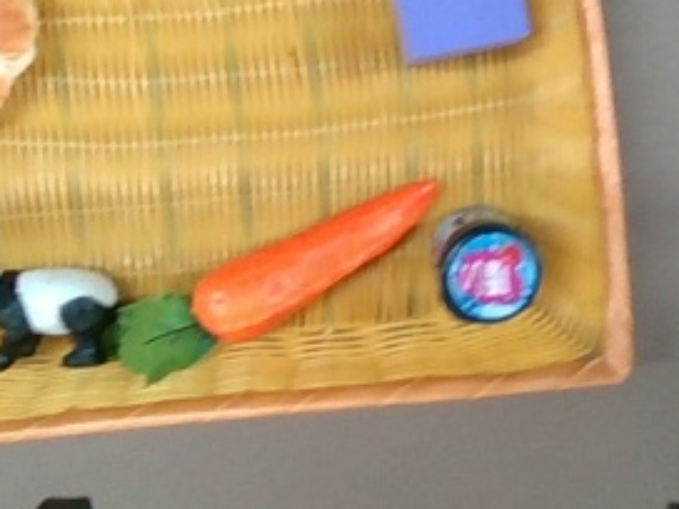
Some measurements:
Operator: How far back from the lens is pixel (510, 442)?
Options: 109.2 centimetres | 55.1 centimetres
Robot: 55.1 centimetres
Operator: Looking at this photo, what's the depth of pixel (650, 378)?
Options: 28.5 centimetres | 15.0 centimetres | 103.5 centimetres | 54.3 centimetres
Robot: 54.3 centimetres
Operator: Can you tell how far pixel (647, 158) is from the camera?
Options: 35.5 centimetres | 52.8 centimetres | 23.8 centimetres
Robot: 52.8 centimetres
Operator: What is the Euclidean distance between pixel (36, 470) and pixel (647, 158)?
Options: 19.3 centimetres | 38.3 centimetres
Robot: 38.3 centimetres
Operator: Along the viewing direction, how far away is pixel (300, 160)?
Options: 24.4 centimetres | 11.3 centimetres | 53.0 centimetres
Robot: 53.0 centimetres
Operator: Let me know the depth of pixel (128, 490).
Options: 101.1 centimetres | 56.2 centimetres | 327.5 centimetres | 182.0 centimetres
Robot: 56.2 centimetres
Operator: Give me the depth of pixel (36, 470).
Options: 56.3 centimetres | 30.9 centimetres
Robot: 56.3 centimetres
